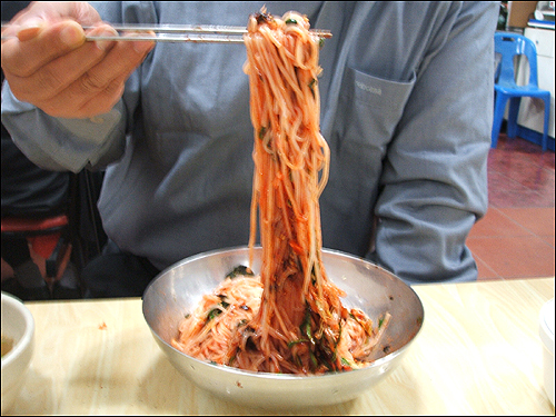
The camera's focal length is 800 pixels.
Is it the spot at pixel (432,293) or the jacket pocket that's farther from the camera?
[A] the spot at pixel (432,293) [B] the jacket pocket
B
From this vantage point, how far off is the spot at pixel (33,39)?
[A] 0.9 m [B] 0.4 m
A
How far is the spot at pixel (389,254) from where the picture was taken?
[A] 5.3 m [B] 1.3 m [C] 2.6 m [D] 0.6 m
B
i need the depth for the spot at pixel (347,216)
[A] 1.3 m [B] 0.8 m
A
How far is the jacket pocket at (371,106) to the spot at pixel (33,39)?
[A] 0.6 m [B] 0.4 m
A
